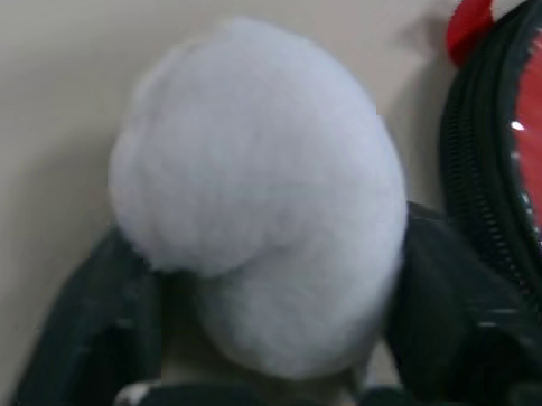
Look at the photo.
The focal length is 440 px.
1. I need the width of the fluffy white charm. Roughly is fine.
Approx. 6 centimetres
